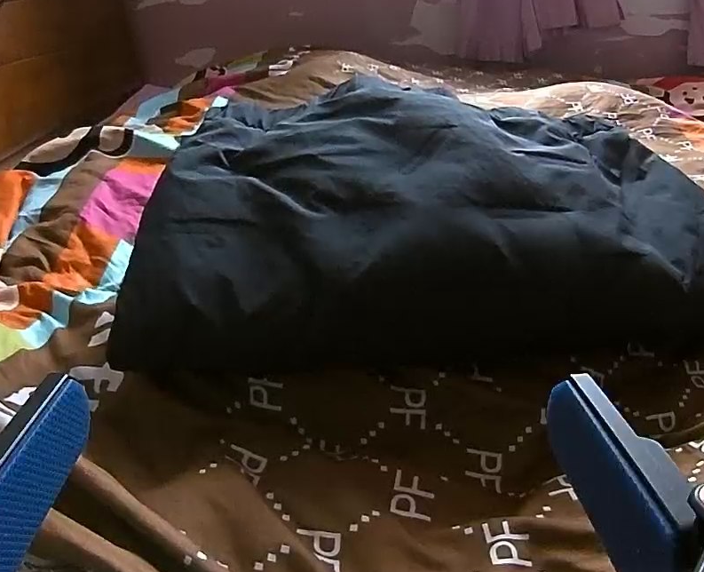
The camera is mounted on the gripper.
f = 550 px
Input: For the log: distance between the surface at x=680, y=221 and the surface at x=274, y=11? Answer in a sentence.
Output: I get 131.8 centimeters.
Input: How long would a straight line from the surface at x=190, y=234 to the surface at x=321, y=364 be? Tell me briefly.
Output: Somewhere around 12.8 centimeters.
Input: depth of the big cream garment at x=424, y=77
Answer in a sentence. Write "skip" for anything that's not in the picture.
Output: skip
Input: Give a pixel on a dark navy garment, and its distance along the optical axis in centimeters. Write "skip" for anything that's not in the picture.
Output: x=426, y=228, 35.6 centimeters
